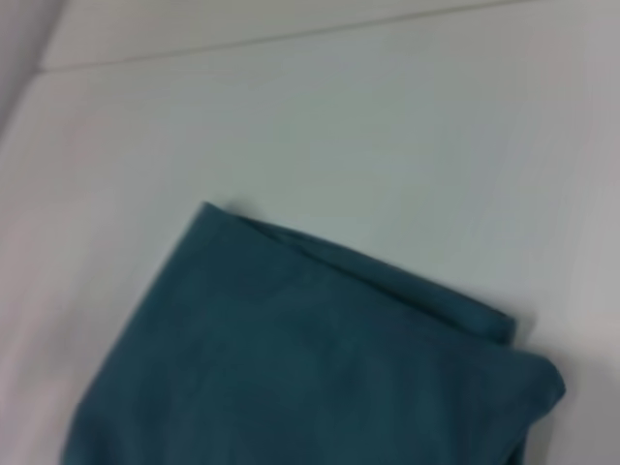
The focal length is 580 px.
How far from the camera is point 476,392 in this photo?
0.271 meters

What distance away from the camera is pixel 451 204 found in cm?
32.7

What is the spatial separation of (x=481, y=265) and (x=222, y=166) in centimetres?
23.3

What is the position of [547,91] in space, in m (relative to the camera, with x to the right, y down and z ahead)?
(0.126, -0.078, 0.321)

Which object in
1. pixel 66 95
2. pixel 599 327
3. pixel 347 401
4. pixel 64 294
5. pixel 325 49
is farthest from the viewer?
pixel 66 95

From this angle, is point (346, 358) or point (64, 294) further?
point (64, 294)

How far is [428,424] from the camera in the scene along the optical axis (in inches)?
10.99

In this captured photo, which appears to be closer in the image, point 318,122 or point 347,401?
point 347,401

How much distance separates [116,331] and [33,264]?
0.166m

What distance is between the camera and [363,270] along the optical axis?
1.111 ft

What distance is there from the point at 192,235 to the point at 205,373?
11.7cm

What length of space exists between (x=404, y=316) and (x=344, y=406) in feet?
0.186

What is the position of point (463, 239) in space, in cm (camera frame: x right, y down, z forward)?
(7.9, 0.2, 31.4)

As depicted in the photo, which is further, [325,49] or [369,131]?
[325,49]

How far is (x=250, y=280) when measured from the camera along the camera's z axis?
386mm

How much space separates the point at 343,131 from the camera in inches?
15.66

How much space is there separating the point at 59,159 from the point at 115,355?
293 millimetres

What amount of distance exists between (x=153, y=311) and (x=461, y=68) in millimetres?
261

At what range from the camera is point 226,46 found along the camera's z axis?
0.524 m

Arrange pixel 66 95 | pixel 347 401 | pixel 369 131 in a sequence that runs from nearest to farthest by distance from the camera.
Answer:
pixel 347 401, pixel 369 131, pixel 66 95

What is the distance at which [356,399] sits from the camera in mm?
308

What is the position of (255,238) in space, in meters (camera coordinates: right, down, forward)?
(-0.041, 0.002, 0.399)

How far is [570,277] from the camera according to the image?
0.276 meters
